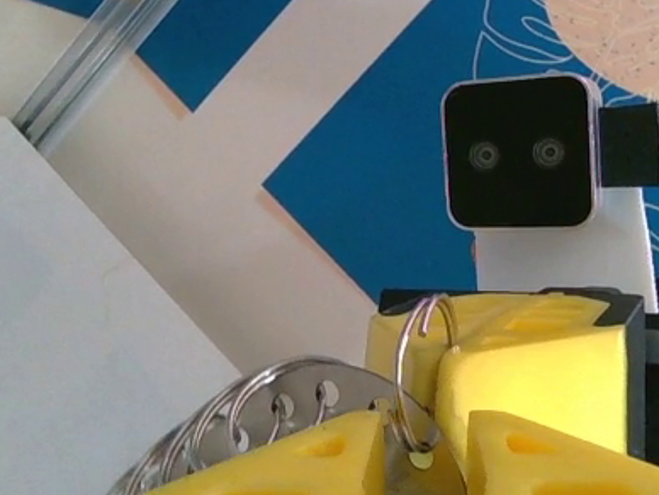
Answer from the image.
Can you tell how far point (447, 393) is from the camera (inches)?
It's 3.9 inches away.
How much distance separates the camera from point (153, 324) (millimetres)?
638 millimetres or so.
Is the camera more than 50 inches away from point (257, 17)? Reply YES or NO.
NO
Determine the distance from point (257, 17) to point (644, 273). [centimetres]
Straight line: 61.2 centimetres.
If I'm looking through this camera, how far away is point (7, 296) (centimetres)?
53.6 centimetres or so.
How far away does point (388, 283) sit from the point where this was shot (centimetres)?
Approximately 69.2 centimetres.
